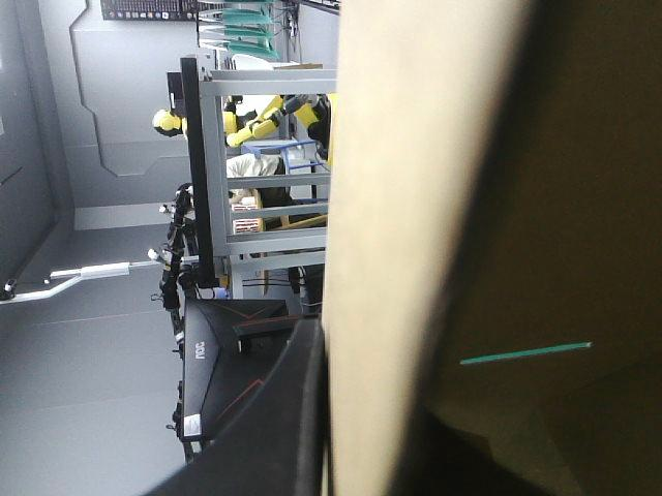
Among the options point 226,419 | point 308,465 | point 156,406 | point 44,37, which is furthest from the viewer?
point 44,37

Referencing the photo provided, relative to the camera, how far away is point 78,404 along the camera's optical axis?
3048mm

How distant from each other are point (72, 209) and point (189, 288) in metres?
3.719

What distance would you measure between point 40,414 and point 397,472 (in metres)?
3.528

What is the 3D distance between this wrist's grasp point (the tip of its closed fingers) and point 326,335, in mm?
17

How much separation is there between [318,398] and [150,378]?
3458mm

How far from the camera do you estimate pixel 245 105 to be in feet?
11.006

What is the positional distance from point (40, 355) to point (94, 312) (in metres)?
0.474

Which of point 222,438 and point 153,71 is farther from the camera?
point 153,71

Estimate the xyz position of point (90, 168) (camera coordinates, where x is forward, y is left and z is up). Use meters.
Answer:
(4.968, 2.280, 0.519)

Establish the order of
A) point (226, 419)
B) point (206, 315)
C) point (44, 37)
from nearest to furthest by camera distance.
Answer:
point (226, 419), point (206, 315), point (44, 37)

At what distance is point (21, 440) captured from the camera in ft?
9.285

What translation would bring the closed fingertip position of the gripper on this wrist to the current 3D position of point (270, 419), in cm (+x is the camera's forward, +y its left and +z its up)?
(-4.3, 1.0, 0.2)

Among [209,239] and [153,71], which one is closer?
[209,239]

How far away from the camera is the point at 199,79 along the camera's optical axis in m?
1.564

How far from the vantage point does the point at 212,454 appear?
6.8cm

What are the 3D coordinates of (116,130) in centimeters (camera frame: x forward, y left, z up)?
(485.8, 198.7, 87.0)

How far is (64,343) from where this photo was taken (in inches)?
137.74

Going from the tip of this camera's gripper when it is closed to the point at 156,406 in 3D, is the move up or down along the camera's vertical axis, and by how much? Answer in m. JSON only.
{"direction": "down", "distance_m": 1.055}

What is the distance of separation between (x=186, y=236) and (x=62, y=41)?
3.348 meters

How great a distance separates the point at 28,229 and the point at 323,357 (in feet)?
16.880

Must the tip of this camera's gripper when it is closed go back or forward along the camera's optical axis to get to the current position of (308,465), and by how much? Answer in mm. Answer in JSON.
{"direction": "back", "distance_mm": 55}

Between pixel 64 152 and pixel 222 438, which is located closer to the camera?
pixel 222 438

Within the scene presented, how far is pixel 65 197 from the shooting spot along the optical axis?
503.2cm

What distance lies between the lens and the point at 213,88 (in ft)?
5.191

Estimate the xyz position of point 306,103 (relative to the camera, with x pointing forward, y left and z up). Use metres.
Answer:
(3.245, 0.130, 0.756)

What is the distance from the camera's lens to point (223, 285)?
199.8 centimetres
